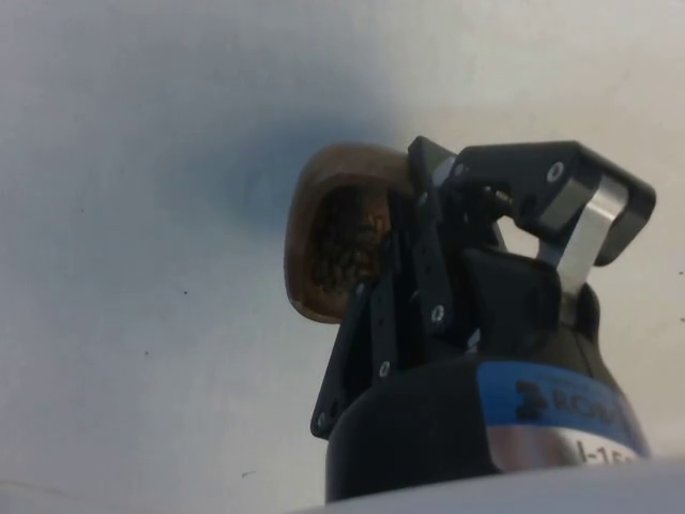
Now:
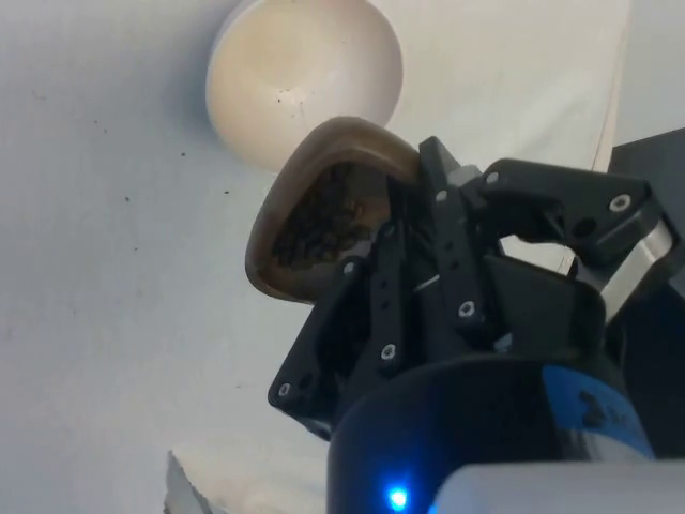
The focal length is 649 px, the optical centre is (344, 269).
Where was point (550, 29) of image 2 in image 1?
out of view
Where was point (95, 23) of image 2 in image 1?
out of view
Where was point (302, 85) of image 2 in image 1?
out of view
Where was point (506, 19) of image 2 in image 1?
out of view
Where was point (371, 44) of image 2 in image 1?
out of view
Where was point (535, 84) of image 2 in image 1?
out of view
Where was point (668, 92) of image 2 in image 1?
out of view
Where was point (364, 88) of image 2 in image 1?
out of view
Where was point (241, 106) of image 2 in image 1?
out of view
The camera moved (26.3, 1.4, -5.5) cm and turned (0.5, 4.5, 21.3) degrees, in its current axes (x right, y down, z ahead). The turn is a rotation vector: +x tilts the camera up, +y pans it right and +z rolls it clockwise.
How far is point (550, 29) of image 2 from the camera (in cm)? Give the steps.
In image 1: out of view, so can't triangulate
Depth by eye ≈ 46.3 cm
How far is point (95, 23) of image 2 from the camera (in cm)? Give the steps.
In image 1: out of view, so can't triangulate
Depth by eye ≈ 37.0 cm
